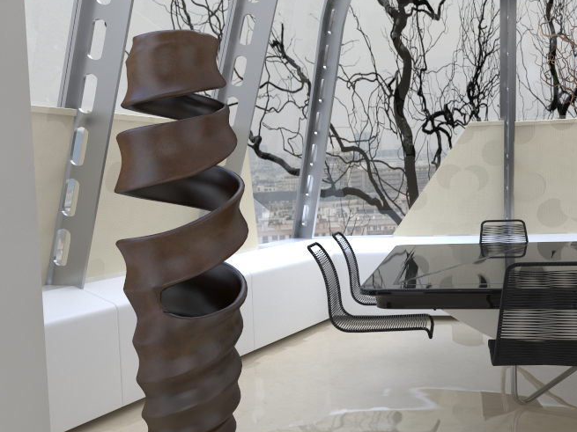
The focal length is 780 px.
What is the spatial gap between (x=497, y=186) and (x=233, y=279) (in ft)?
15.1

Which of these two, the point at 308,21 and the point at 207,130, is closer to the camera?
the point at 207,130

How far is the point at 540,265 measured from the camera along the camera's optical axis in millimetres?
3157

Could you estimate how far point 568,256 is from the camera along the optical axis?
479cm

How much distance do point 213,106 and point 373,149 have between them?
439cm

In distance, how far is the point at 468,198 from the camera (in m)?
7.21

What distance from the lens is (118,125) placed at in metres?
4.69

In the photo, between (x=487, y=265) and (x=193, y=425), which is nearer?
(x=193, y=425)

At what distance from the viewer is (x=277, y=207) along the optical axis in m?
7.14

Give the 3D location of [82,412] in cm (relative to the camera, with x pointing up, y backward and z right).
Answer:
(-103, -404, -108)

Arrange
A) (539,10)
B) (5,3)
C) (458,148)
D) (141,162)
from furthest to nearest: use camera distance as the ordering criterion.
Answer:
1. (458,148)
2. (539,10)
3. (141,162)
4. (5,3)

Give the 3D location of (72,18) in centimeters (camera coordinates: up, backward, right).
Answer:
(106, -423, -116)

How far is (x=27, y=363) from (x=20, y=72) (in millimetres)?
897

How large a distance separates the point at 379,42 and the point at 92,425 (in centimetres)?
427

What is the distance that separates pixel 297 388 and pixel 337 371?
48cm

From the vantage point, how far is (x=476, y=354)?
5.58 m

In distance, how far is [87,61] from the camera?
4.30 metres

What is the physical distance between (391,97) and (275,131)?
117 centimetres

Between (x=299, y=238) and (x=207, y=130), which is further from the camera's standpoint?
(x=299, y=238)

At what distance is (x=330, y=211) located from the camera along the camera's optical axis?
757cm

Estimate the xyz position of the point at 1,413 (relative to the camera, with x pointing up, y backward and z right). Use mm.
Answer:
(-590, -2292, -854)

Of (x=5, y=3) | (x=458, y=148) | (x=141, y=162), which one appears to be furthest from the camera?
(x=458, y=148)

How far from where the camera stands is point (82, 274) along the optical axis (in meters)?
4.40
